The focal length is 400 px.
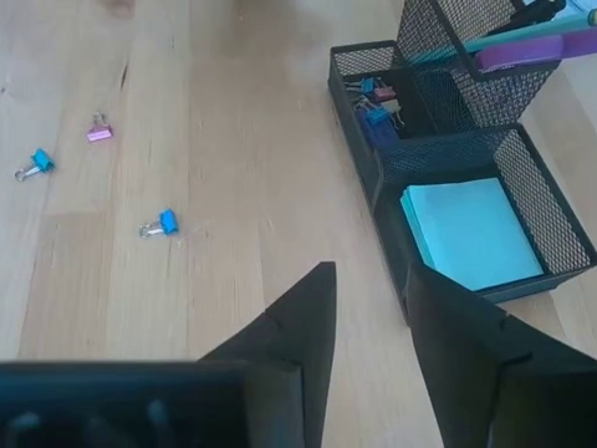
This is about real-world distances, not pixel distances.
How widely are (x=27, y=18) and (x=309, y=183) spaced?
28.8 centimetres

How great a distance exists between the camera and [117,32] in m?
0.356

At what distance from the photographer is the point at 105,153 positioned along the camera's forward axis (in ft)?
0.982

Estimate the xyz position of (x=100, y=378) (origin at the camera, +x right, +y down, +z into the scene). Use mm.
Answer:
(-17, 13, 36)

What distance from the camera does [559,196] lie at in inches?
9.11

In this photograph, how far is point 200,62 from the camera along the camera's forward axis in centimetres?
34.0

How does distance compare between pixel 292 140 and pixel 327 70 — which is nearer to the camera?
pixel 292 140

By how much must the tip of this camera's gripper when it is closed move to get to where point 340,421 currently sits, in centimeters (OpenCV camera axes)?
(0.3, 9.0, 11.2)

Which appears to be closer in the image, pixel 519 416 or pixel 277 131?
pixel 519 416

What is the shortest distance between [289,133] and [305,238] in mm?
88

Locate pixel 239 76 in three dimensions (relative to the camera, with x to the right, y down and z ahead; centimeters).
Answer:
(-4.7, -12.0, 33.3)

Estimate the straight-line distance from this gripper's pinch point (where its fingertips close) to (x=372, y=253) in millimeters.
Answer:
159

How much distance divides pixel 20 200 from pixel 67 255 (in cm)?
5.6

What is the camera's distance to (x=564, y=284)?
25.3 cm

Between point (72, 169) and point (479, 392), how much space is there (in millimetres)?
303

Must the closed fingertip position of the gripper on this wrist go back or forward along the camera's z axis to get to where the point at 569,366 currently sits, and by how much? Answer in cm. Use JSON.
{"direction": "back", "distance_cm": 5.4}

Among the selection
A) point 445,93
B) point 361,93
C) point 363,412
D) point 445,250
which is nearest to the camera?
point 363,412

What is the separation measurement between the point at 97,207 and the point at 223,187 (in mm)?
83

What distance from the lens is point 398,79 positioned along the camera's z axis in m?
0.320

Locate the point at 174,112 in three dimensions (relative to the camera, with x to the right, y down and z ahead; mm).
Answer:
(-94, -85, 316)

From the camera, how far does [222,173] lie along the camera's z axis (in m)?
0.292

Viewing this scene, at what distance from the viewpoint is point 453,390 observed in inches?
2.89

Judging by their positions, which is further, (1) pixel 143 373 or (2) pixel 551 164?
(2) pixel 551 164

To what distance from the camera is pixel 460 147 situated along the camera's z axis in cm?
26.0

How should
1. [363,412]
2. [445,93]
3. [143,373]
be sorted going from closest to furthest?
[143,373], [363,412], [445,93]

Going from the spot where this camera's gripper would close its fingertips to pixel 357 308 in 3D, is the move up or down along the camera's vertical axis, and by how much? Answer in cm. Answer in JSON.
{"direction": "down", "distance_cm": 3.4}

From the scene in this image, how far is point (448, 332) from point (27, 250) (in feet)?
0.903
